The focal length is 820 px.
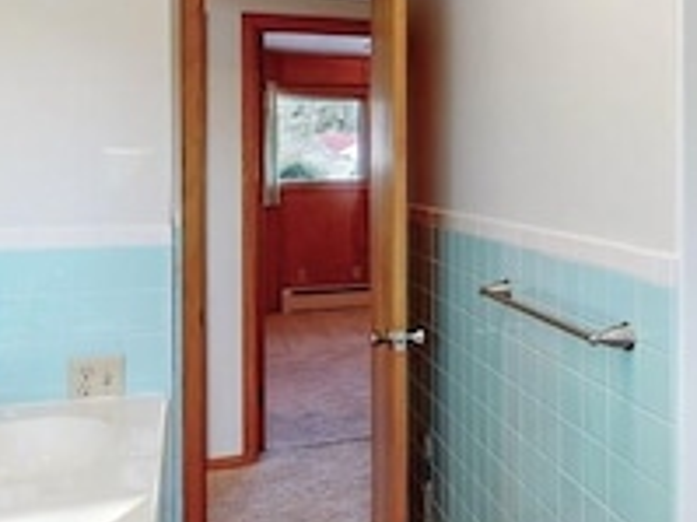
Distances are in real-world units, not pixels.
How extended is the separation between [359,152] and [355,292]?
1.36 meters

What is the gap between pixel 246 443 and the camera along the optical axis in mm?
3993

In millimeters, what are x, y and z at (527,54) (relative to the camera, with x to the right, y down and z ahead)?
(407, -463, 1731)

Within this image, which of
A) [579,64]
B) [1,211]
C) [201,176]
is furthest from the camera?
[201,176]

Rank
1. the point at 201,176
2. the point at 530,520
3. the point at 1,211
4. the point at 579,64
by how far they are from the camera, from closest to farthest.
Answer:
the point at 579,64, the point at 530,520, the point at 1,211, the point at 201,176

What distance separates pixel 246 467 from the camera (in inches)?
156

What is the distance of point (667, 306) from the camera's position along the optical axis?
1201mm

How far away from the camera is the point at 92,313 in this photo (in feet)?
7.32

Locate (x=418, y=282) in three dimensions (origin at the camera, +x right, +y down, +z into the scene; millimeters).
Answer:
(273, 59, 2844)

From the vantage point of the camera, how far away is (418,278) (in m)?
2.84

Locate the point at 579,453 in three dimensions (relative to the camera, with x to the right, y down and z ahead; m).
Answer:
(0.46, 0.37, 1.57)

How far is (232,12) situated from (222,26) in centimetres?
8

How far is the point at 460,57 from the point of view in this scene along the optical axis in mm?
2268

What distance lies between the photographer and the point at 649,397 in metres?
1.28

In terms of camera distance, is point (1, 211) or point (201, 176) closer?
point (1, 211)

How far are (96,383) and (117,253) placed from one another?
320mm

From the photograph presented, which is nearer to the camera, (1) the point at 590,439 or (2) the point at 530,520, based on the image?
(1) the point at 590,439

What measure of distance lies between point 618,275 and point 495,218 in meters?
0.65

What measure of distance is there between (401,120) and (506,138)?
1.42ft

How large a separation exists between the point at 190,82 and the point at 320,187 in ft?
17.5

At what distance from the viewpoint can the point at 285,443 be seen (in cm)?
427

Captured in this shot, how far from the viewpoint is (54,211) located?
7.21 feet
